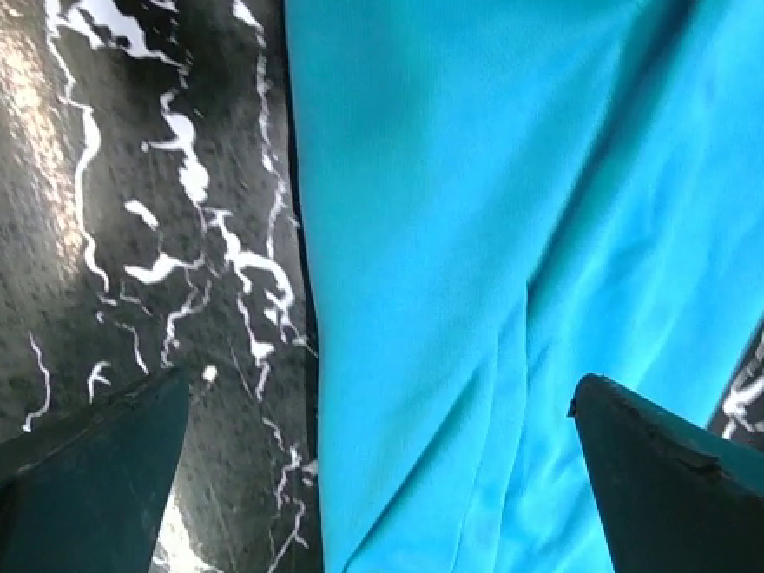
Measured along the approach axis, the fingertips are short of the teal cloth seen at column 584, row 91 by 93mm.
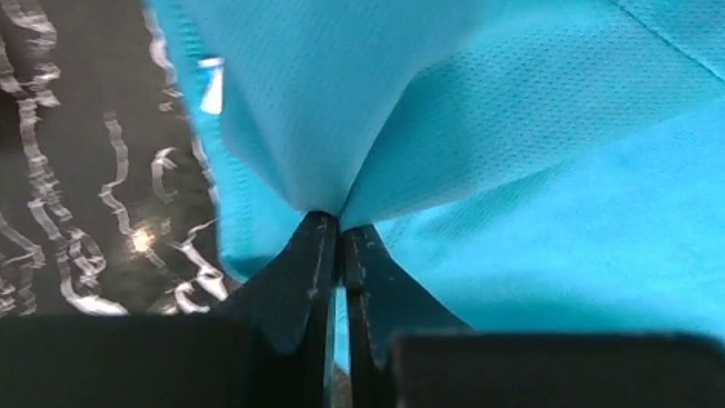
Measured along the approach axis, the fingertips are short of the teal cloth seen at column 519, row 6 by 54mm.
